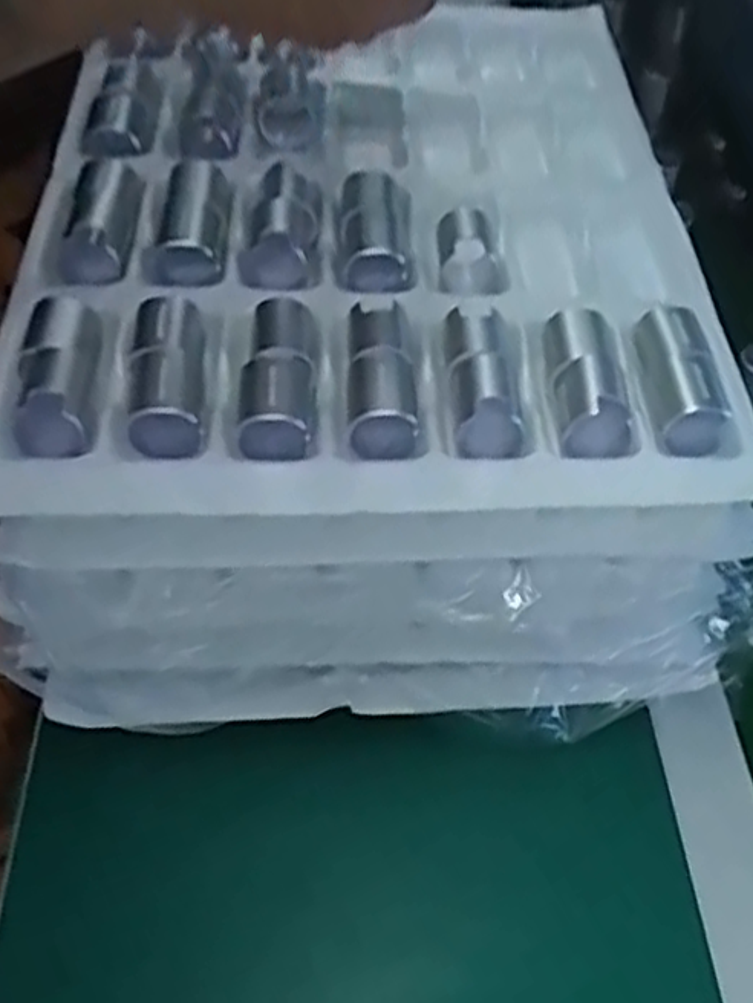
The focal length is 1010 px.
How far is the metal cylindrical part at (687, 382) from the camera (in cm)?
43.3
